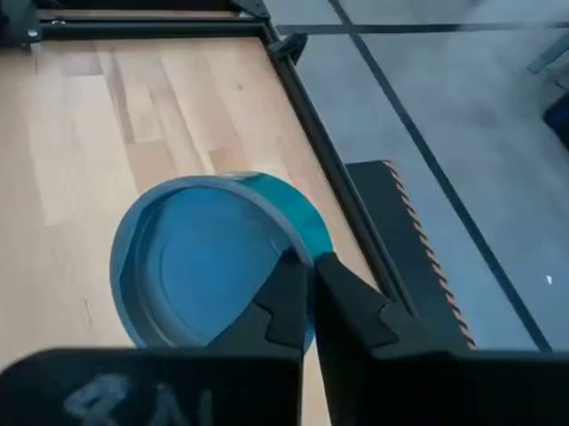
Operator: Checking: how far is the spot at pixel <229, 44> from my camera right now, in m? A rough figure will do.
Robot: about 0.57 metres
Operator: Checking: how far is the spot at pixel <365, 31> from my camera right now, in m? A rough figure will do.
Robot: about 2.23 metres
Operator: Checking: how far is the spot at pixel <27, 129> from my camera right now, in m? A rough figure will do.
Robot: about 0.40 metres
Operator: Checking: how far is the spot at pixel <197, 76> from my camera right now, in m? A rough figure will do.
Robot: about 0.52 metres
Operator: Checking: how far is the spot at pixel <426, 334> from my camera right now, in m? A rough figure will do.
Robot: about 0.06 metres
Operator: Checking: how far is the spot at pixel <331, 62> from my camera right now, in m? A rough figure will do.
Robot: about 2.00 metres
